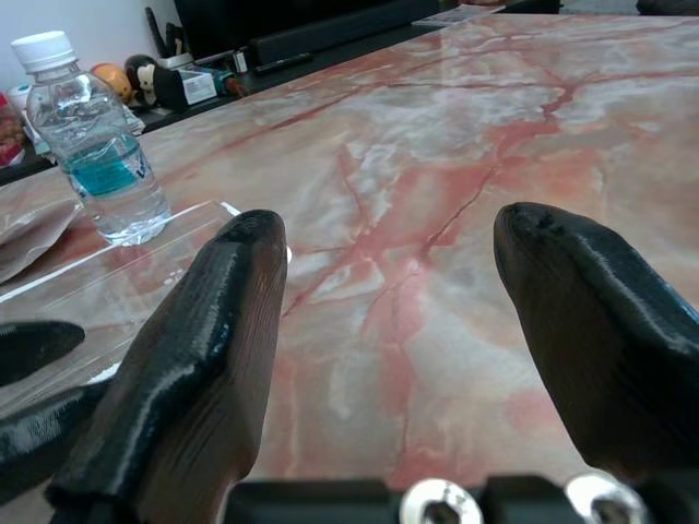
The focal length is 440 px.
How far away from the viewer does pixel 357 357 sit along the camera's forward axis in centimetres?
19.5

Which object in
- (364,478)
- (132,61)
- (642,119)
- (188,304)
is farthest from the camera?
(132,61)

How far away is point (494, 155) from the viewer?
32.6cm

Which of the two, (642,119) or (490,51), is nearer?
(642,119)

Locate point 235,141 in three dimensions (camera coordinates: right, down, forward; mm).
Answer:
(-112, -118, 446)

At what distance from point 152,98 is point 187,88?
0.188 m

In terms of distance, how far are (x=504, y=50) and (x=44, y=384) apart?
0.574 m

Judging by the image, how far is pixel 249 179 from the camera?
1.189 ft

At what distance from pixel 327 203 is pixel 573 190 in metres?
0.158

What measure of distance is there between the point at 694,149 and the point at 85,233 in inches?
16.80

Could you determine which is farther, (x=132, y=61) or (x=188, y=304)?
(x=132, y=61)

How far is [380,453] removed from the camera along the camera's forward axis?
0.158 meters

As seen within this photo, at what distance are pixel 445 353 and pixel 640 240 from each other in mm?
125

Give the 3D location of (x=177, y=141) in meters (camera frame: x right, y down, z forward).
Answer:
(-0.183, -0.127, 0.479)

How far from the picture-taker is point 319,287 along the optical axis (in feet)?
0.778

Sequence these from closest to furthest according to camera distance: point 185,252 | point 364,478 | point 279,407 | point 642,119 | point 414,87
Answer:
point 364,478
point 279,407
point 185,252
point 642,119
point 414,87

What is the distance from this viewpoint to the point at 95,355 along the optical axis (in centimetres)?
22.3

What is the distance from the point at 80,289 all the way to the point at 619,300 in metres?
0.293

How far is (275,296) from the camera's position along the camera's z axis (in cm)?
8.8

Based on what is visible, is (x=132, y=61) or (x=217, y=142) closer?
(x=217, y=142)

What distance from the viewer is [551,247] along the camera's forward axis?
7.4cm

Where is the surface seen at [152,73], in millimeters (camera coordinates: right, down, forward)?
(-534, -508, 1216)

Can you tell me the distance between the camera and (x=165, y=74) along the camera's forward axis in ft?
3.462
